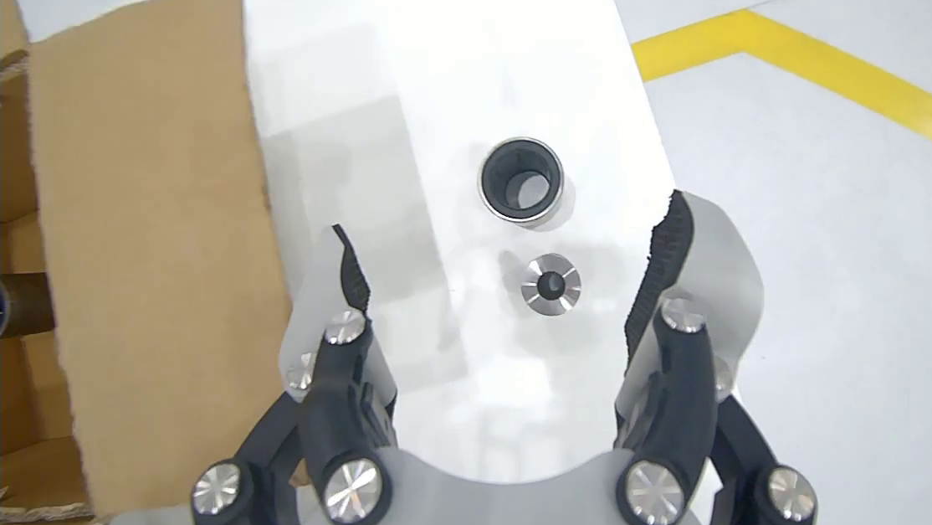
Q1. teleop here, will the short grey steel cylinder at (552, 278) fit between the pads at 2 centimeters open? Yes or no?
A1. no

